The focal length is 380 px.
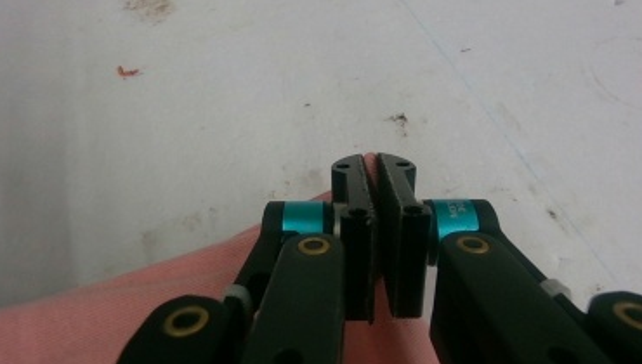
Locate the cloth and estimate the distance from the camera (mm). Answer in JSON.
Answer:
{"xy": [96, 328], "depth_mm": 120}

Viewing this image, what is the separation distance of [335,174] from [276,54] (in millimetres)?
106

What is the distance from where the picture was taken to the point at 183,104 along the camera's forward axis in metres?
0.181

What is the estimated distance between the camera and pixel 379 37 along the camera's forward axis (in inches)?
7.87

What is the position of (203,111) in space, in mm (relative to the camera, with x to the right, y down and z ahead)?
(-55, -33, 179)

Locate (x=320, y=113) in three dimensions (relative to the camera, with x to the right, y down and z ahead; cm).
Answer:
(0.0, -3.2, 17.6)

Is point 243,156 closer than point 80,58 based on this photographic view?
Yes

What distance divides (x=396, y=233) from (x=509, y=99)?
129 mm

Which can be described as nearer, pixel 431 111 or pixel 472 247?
pixel 472 247

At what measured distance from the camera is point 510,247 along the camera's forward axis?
3.08 inches

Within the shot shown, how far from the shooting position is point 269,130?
0.172 metres

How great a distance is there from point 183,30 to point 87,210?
4.24 inches

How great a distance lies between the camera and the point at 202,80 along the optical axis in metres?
0.188

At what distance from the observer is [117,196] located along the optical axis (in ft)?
0.521

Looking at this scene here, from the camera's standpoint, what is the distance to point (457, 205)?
0.087 m

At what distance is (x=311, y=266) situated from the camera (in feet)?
0.221

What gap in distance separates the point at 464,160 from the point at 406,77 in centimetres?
5.2

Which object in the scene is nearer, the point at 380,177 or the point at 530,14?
the point at 380,177
